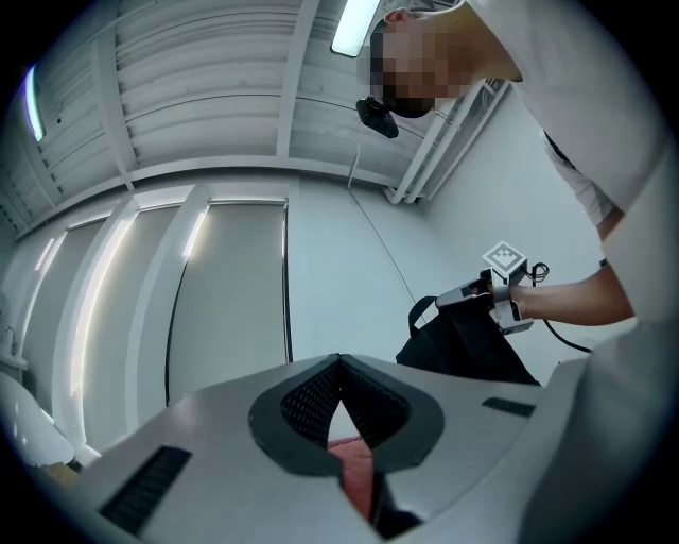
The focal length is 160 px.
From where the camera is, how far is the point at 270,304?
0.93 metres

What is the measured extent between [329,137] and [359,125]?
301mm

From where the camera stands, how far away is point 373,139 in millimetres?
1292

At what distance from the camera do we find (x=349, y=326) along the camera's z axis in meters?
0.79

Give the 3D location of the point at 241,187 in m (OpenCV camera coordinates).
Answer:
(-0.861, -0.768, 1.214)

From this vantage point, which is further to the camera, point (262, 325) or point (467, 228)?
point (467, 228)

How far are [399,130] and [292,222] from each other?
1413 millimetres

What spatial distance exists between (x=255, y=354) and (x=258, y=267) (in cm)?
56.3

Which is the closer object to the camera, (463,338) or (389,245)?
(463,338)

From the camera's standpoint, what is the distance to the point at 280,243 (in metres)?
1.19

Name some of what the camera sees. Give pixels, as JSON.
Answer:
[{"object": "backpack", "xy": [467, 347]}]

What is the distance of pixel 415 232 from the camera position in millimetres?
1426

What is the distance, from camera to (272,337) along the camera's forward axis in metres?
0.83

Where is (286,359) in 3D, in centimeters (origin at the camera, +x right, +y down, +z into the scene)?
(-27.2, 46.8, 78.4)

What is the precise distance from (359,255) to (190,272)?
1.18m

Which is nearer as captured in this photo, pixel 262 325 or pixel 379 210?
pixel 262 325

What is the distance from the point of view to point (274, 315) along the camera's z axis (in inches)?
35.44

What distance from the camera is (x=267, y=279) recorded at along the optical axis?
100.8 cm
